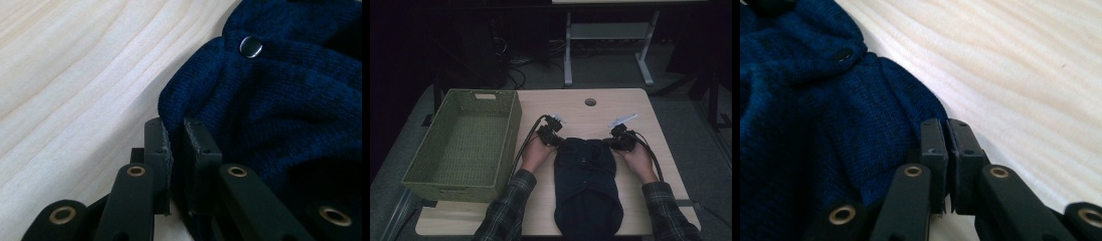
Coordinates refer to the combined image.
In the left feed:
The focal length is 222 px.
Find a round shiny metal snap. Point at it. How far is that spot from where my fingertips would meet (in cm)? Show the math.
Where the fingertips would meet: at (173, 135), depth ≈ 11.2 cm
Round shiny metal snap: at (249, 46), depth ≈ 12.3 cm
Ahead = object depth − fingertip depth = 12.3 − 11.2 = 1.1 cm
Right of the fingertips ≈ 4.4 cm
Down from the fingertips ≈ -4.9 cm
Straight-line distance = √(ahead² + right² + down²) = √(1.1² + 4.4² + (-4.9)²) = 6.7 cm
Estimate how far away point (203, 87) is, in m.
0.108
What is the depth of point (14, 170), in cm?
10.4
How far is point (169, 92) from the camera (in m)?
0.098
